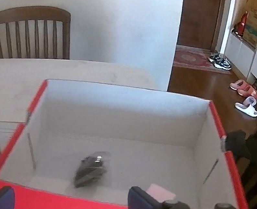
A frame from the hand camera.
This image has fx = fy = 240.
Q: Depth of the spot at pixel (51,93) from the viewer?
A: 39.3 cm
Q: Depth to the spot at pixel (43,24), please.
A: 122.8 cm
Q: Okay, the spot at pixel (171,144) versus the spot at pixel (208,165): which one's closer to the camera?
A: The spot at pixel (208,165)
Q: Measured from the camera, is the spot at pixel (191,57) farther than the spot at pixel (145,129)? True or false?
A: True
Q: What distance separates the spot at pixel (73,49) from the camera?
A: 135.6 cm
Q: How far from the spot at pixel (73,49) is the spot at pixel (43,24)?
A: 23.1 cm
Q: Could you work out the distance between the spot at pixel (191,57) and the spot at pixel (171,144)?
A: 264.6 cm
